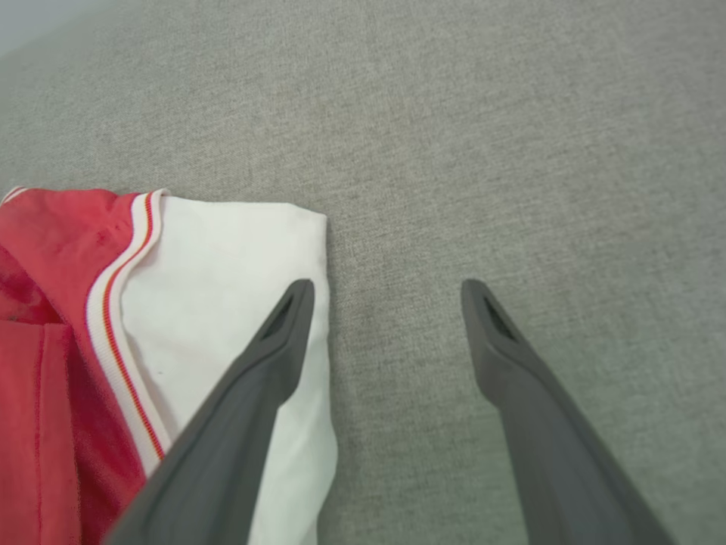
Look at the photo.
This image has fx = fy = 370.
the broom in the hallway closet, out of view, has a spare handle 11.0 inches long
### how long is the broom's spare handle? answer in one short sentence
the spare handle is 11.0 inches long.

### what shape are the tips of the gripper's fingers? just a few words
rounded and tapered

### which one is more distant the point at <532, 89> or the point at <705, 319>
Comparing how far the point at <532, 89> and the point at <705, 319> are from the camera, the farther is the point at <532, 89>.

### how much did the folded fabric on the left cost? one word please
unknown

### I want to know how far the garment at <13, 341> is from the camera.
From the viewpoint of this photo, the garment at <13, 341> is 5 inches away.

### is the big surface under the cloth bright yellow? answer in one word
grey

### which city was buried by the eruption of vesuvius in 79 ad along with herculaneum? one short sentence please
pompeii was buried along with herculaneum.

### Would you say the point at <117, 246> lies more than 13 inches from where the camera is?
No

